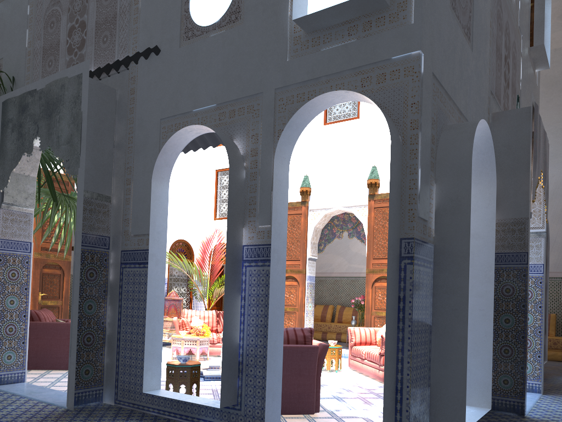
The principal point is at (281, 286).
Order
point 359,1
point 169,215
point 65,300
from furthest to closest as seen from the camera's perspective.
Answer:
point 169,215, point 65,300, point 359,1

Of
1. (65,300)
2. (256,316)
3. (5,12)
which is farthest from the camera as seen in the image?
(65,300)

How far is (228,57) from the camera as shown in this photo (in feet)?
9.70

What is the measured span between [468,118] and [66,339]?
4.54m

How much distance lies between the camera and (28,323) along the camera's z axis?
4.14 m

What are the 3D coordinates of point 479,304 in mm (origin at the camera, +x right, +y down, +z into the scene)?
(1232, 109, 2986)

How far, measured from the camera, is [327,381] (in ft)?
17.5

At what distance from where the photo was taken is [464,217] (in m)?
2.43

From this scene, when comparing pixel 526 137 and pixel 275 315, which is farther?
pixel 526 137

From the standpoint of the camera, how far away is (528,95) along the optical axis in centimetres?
532

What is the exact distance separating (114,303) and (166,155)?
1.15 m

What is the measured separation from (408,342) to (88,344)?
2.28 meters

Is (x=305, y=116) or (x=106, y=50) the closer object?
(x=305, y=116)

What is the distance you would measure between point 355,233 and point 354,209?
0.45 m

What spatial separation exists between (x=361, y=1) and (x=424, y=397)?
6.48 feet

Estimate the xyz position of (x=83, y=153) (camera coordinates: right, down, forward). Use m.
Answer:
(-1.35, -0.91, 3.29)

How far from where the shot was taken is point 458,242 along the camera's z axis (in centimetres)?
244

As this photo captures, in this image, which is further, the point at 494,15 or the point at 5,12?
the point at 5,12

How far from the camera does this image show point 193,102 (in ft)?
10.2

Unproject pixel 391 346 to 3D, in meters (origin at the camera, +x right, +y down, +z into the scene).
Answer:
(0.51, 0.28, 2.22)

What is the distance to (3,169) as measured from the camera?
390 cm

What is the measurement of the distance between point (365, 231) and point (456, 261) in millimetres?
5042

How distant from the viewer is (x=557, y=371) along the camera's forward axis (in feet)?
20.1
